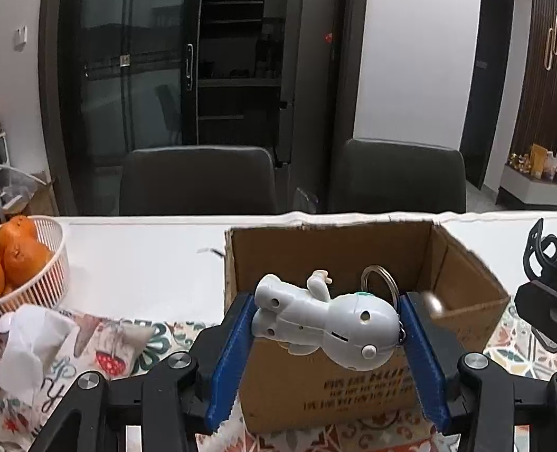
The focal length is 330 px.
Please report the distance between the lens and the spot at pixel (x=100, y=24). I'd say 1.16 meters.
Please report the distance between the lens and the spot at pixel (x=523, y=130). I'd say 2.11 meters.
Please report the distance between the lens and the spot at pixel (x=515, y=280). I'd say 0.46 meters.
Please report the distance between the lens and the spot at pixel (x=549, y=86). I'd say 1.88 meters.
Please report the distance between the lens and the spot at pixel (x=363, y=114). I'd say 1.35 meters.
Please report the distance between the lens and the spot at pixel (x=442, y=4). I'd say 1.08 meters.
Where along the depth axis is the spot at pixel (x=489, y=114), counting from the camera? Looks like 2.48 meters.
